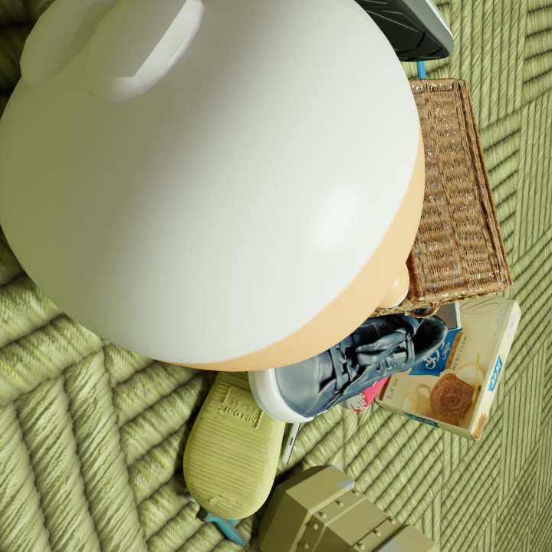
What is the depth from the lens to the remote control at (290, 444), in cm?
76.3
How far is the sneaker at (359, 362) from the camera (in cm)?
68.6
